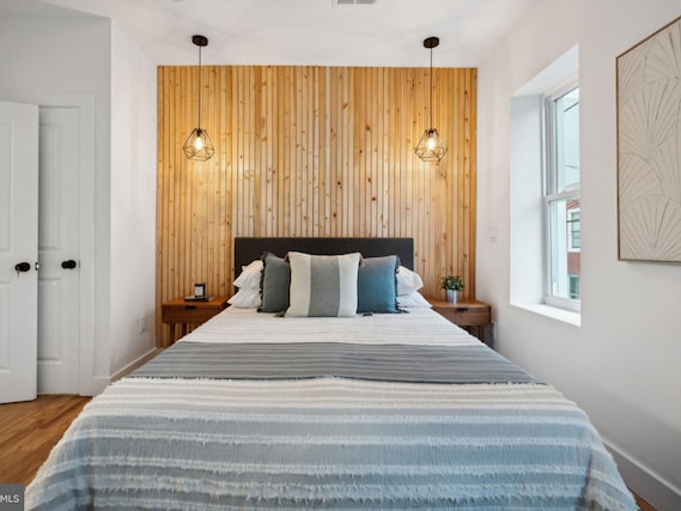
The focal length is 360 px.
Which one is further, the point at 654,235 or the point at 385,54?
the point at 385,54

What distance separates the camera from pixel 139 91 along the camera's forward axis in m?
2.94

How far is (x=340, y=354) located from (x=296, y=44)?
2.55 meters

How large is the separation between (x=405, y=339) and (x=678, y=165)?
1339 mm

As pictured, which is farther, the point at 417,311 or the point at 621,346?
the point at 417,311

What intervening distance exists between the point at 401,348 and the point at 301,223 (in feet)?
6.06

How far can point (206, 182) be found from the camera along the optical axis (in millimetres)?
3229

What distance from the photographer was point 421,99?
3322mm

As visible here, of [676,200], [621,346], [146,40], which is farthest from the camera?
[146,40]

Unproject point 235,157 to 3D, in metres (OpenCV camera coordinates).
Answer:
(-0.96, -0.89, 3.24)

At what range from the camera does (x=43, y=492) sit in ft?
3.12

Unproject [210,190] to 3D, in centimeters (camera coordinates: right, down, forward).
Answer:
(-118, -58, 323)

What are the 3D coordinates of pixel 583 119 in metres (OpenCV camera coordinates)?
(1.33, -0.75, 2.07)

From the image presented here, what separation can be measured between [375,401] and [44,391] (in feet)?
8.95

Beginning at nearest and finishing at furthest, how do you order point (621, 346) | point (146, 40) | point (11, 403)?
1. point (621, 346)
2. point (11, 403)
3. point (146, 40)

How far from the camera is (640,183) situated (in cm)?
169

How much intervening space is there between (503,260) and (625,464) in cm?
150

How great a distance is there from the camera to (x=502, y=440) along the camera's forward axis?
3.45 feet

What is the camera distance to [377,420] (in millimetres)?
1063

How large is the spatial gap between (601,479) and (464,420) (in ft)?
1.25

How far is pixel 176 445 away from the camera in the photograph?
40.0 inches

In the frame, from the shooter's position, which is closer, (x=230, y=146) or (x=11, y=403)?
(x=11, y=403)

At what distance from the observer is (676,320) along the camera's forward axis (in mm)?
1549
